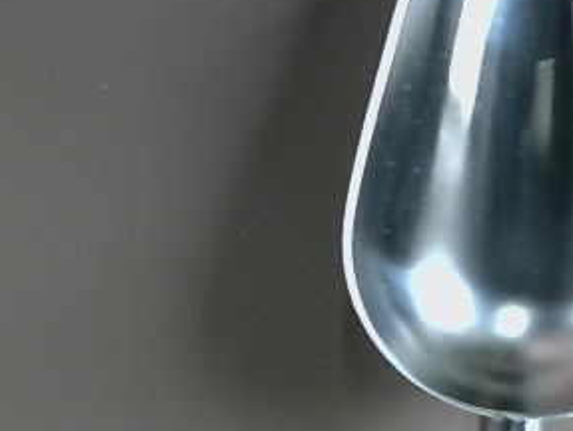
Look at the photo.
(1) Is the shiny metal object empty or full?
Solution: Empty
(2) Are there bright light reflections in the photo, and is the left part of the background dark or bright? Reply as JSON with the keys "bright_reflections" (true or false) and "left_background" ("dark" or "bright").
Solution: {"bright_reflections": true, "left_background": "dark"}
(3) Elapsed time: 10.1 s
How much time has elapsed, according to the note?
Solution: 10.1 s
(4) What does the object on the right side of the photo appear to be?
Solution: A metal scoop
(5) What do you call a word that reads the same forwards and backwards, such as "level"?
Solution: A word that reads the same in both directions is called a palindrome.
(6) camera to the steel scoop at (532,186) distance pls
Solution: approx. 264 millimeters
